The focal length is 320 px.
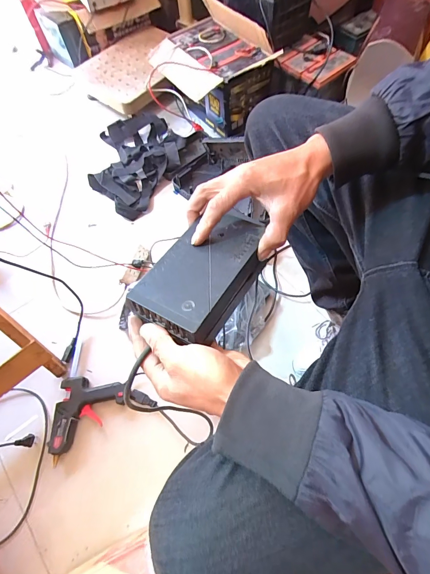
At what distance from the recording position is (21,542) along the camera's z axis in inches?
24.61

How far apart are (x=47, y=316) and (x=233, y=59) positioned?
2.999 feet

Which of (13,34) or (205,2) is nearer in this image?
(205,2)

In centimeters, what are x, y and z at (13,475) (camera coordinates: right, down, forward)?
(-42.8, 40.0, 67.0)

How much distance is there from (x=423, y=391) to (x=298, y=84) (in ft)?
3.38

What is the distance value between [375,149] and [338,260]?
0.868 feet

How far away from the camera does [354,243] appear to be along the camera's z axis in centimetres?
42.1

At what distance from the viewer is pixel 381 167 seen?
356mm

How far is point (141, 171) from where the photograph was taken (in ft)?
3.27

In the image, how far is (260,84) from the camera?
3.220 ft

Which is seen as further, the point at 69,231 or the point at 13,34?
the point at 13,34

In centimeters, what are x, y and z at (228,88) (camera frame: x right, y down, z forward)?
(4.1, -58.9, 93.6)

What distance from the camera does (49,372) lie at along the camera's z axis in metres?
0.75

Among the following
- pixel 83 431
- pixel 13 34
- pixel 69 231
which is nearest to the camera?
pixel 83 431

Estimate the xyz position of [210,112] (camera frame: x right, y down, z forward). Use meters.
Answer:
(-0.014, -0.572, 1.037)

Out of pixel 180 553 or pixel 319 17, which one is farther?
pixel 319 17

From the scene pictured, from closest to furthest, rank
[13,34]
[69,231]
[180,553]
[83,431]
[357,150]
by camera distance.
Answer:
[180,553] < [357,150] < [83,431] < [69,231] < [13,34]

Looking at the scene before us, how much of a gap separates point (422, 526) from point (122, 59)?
1.39 meters

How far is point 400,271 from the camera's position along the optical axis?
0.36 meters

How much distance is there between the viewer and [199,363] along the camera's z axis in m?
0.28

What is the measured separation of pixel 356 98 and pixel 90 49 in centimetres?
94.1

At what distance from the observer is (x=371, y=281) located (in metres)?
0.38

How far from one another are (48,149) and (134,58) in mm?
450
